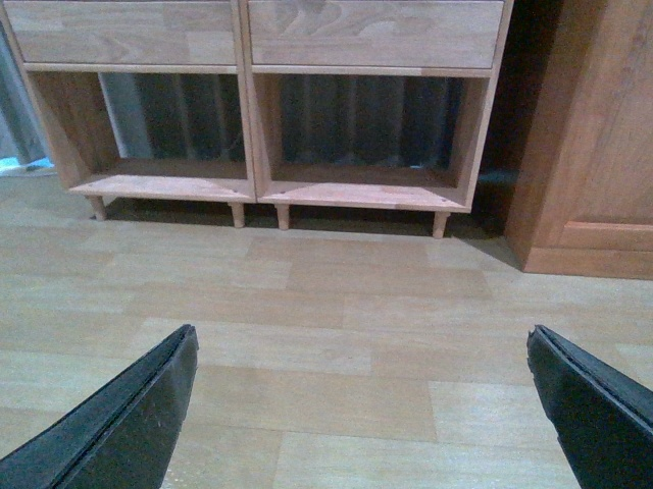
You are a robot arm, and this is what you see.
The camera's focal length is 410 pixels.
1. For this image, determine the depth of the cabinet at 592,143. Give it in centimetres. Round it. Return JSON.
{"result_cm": 85}
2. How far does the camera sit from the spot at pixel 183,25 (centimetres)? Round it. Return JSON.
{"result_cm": 90}
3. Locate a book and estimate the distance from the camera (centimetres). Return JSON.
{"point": null, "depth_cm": null}
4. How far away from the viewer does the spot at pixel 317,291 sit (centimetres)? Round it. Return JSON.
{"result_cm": 98}
